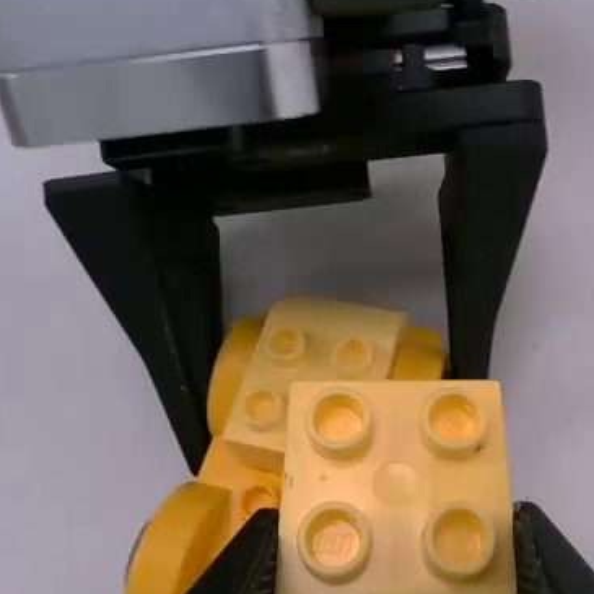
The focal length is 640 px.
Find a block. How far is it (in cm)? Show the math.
Position in the image: (397, 560)
Opposite edges: (279, 536), (511, 536)
Span in the image = 511 - 279 = 232 px
Actual span ≈ 3.2 cm
Distance = focal length * actual span / span in the image = 640 * 3.2 / 232 = 8.8 cm
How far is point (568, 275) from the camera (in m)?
0.204
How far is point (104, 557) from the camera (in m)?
0.165
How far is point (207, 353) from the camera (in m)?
0.166
